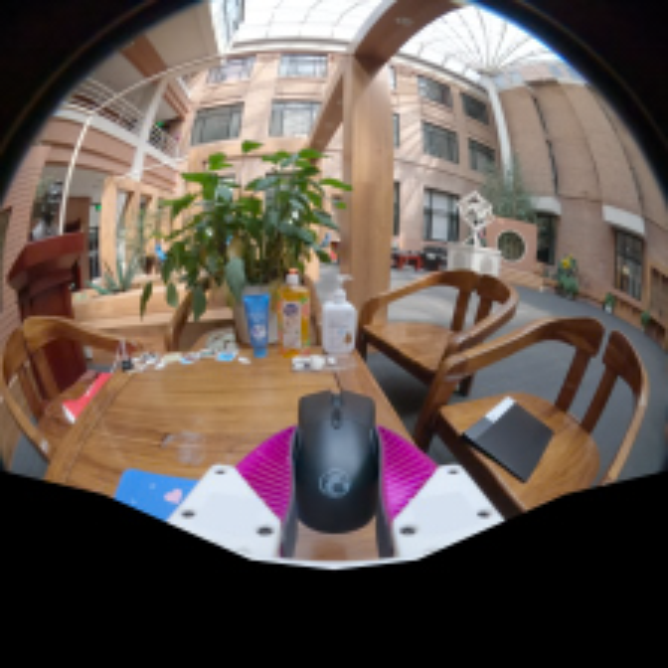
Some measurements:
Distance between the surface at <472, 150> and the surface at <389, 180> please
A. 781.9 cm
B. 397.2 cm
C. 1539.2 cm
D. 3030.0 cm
A. 781.9 cm

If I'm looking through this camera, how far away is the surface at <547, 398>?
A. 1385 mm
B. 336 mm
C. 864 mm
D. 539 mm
A. 1385 mm

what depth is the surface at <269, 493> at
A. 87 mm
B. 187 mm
A. 87 mm

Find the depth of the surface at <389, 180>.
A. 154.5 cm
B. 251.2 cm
A. 154.5 cm

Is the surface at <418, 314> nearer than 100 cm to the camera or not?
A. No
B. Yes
A. No

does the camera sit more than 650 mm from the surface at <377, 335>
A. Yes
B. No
A. Yes

